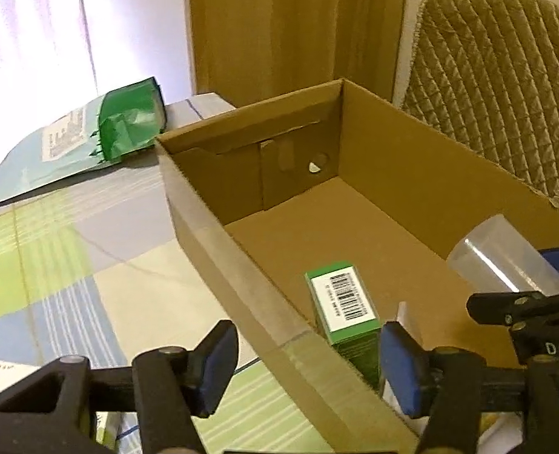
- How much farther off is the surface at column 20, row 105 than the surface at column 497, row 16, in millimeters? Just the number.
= 588
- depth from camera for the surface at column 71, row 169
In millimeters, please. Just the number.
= 526
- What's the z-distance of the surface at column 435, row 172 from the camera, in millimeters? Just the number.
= 395
